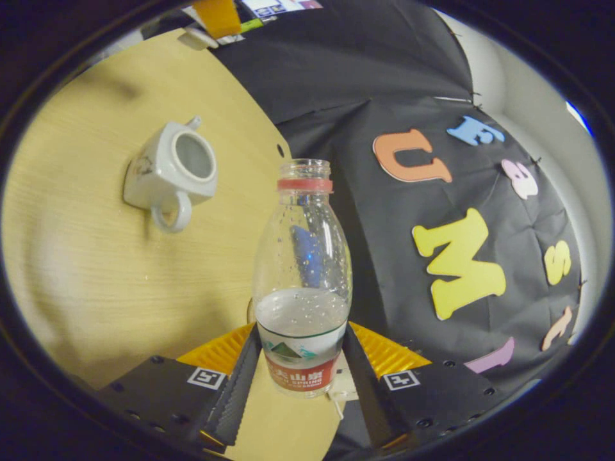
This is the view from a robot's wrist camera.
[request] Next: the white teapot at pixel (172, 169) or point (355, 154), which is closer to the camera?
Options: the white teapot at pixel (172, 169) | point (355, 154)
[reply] the white teapot at pixel (172, 169)
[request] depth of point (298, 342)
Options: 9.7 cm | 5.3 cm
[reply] 9.7 cm
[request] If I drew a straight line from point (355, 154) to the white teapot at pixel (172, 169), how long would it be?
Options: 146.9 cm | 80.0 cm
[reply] 80.0 cm
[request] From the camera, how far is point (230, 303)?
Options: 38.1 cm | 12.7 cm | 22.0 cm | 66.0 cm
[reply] 22.0 cm
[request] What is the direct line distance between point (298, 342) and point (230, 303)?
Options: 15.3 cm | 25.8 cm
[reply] 15.3 cm
